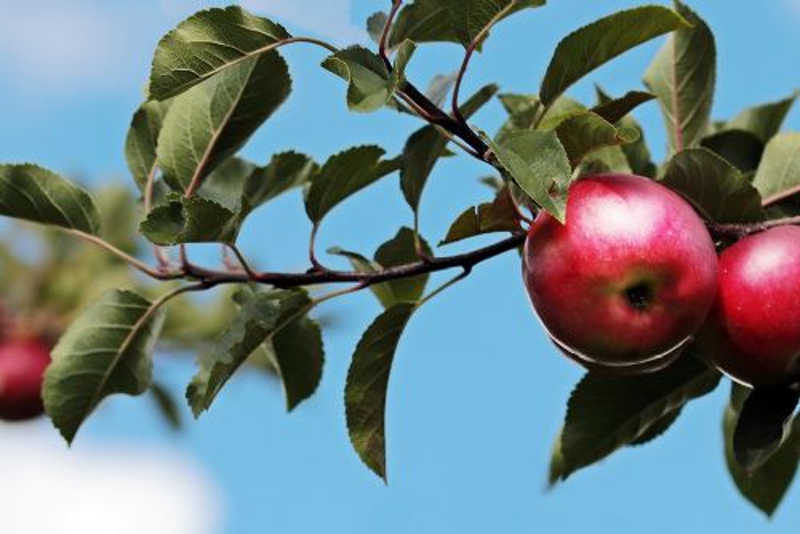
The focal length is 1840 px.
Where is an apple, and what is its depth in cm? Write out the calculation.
Position in the image: (621, 274)
Endpoints: (610, 175), (631, 371)
Apparent size = sqrt((631 - 610)^2 + (371 - 175)^2) = 197 px
Actual size ≈ 7.0 cm
Distance = focal length * actual size / apparent size = 1840 * 7.0 / 197 = 65.4 cm
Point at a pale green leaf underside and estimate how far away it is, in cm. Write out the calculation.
Position in the image: (101, 358)
Endpoints: (53, 422), (146, 301)
Apparent size = sqrt((146 - 53)^2 + (422 - 301)^2) = 153 px
Actual size ≈ 6.5 cm
Distance = focal length * actual size / apparent size = 1840 * 6.5 / 153 = 78.2 cm
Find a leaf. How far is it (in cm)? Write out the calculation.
Position in the image: (373, 386)
Endpoints: (362, 459), (388, 309)
Apparent size = sqrt((388 - 362)^2 + (459 - 309)^2) = 152 px
Actual size ≈ 6.0 cm
Distance = focal length * actual size / apparent size = 1840 * 6.0 / 152 = 72.6 cm
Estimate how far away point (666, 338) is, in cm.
65.8
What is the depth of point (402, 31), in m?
0.67
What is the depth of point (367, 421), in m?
0.72
